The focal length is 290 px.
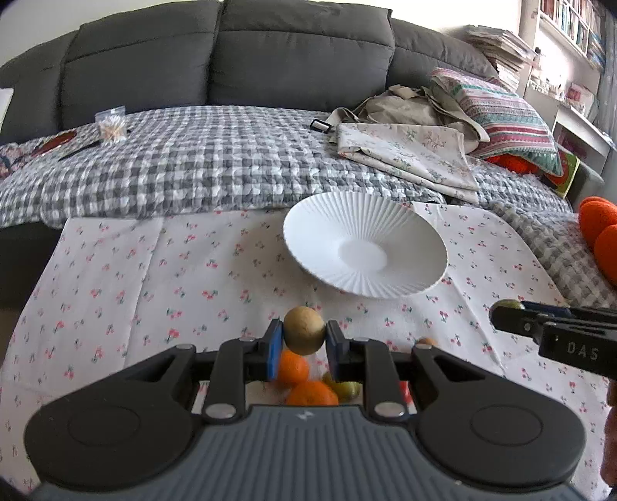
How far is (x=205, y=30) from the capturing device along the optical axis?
673 mm

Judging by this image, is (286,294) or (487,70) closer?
(286,294)

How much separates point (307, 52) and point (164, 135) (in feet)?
1.776

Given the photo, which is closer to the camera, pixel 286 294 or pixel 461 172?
pixel 286 294

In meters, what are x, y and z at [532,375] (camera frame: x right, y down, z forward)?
(0.280, 0.143, 0.246)

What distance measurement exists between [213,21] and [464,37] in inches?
43.82

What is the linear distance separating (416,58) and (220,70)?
2.251 feet

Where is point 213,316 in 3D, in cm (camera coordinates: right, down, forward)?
(-9.7, 6.2, 29.4)

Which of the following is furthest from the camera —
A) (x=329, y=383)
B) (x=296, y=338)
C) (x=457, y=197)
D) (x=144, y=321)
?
(x=457, y=197)

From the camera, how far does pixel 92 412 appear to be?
0.158 feet

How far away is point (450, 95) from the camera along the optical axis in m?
0.649

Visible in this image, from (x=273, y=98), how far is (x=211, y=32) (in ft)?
1.114

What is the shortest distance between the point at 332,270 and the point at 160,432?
0.298m

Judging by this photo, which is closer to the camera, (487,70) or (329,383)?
(329,383)

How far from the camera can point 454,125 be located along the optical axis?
22.99 inches

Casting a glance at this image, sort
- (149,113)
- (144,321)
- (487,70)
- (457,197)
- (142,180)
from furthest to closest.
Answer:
(487,70), (149,113), (457,197), (142,180), (144,321)

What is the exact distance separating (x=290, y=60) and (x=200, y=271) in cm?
75.3

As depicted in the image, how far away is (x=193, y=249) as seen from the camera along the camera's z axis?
14.36 inches

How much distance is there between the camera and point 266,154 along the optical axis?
46.4 cm

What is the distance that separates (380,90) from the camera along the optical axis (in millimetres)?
808

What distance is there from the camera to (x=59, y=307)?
0.854 ft

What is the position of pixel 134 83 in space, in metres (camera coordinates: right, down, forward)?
(-0.549, -0.565, 0.675)

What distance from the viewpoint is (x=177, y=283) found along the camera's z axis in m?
0.320
